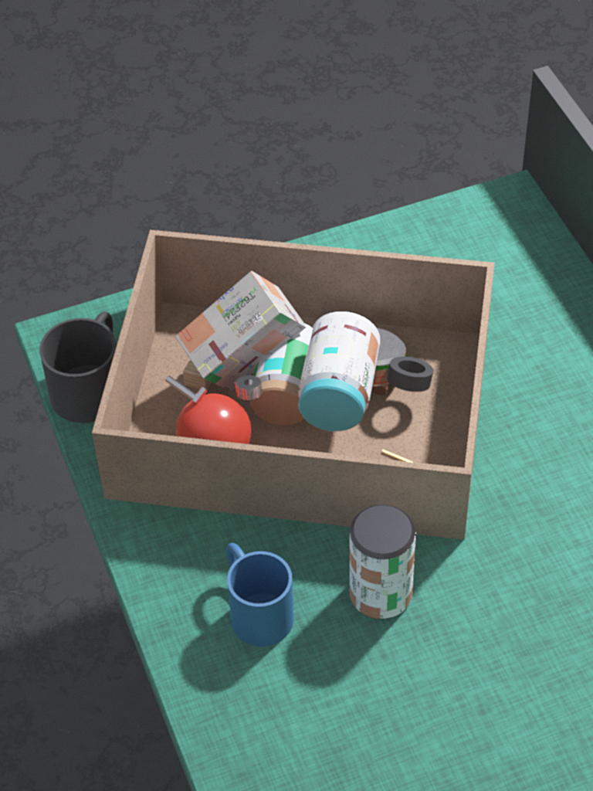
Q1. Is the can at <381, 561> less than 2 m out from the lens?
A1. yes

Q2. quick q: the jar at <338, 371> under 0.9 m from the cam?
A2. no

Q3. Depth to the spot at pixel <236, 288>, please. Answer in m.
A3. roughly 1.89 m

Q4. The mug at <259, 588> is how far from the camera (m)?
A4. roughly 1.80 m

